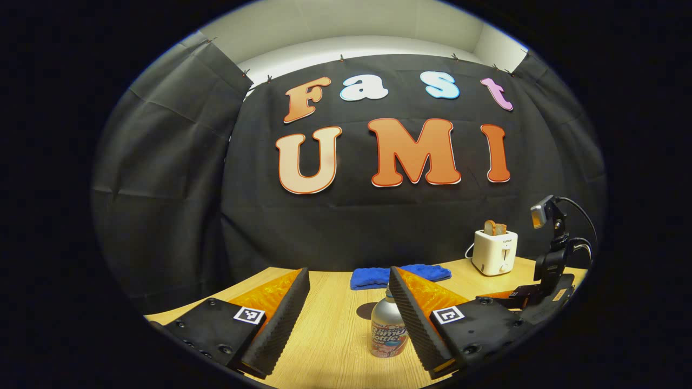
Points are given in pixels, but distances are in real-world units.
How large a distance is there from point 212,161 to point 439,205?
1.026 metres

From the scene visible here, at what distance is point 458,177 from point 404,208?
26.7cm

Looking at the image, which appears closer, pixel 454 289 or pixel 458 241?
pixel 454 289

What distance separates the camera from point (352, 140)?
0.644m

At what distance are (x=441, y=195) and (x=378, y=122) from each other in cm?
40.7

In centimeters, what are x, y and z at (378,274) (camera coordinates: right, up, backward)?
(10.8, -29.8, -52.1)

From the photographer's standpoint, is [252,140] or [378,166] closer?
[378,166]

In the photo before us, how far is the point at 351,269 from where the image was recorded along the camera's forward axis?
24.31 inches

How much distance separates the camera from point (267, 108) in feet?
2.685

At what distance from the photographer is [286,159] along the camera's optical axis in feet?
2.253

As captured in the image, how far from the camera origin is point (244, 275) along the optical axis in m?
0.642

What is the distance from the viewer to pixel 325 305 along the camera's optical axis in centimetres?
36.1

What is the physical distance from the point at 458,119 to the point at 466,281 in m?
0.739

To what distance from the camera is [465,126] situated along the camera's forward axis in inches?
22.75

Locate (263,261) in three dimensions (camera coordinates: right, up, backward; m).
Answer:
(-0.365, -0.322, -0.649)

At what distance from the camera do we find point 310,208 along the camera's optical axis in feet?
2.063

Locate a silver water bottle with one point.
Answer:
(387, 330)

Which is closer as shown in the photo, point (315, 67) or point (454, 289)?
point (454, 289)
